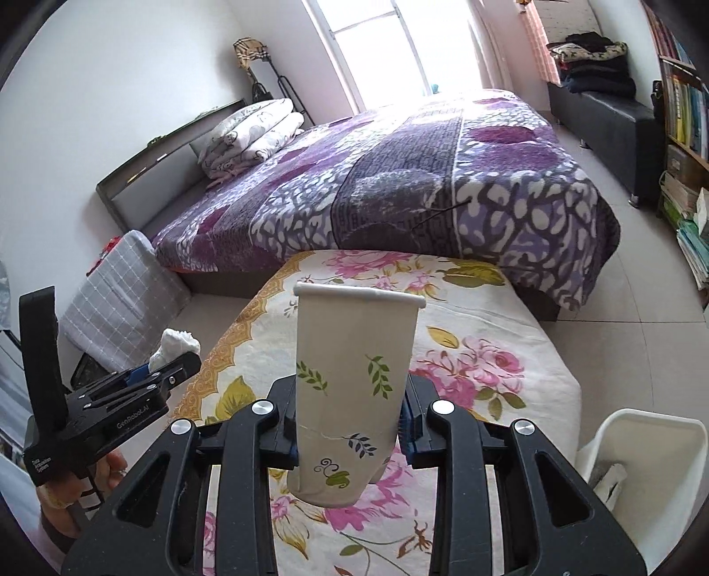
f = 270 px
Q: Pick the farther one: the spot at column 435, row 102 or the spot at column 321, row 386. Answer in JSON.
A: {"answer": "spot at column 435, row 102"}
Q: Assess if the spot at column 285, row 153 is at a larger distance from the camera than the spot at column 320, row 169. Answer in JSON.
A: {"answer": true}
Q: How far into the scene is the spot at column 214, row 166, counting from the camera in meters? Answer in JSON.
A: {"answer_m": 1.577}
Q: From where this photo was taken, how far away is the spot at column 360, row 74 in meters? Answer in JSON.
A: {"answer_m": 1.959}
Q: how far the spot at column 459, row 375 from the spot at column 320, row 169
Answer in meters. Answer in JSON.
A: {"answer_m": 0.723}
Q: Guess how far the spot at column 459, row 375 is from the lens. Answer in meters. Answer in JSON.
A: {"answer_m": 0.296}
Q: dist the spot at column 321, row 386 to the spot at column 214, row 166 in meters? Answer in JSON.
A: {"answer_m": 1.982}
